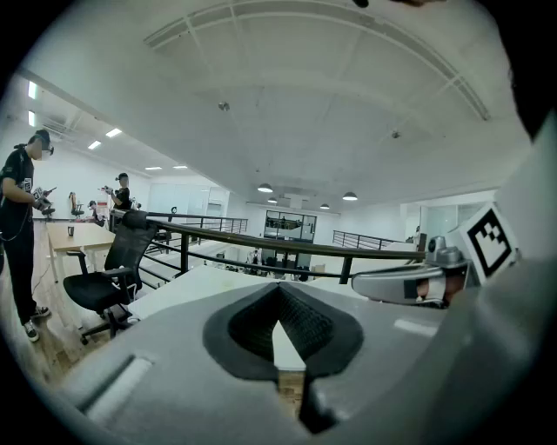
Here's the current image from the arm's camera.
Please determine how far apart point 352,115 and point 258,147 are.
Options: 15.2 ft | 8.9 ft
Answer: 8.9 ft
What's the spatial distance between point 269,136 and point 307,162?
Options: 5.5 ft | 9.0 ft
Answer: 5.5 ft
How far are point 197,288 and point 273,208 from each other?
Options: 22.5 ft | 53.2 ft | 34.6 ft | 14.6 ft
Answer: 22.5 ft
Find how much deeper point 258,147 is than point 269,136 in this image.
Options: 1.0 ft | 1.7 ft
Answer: 1.7 ft
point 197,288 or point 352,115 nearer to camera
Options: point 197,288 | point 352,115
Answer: point 197,288
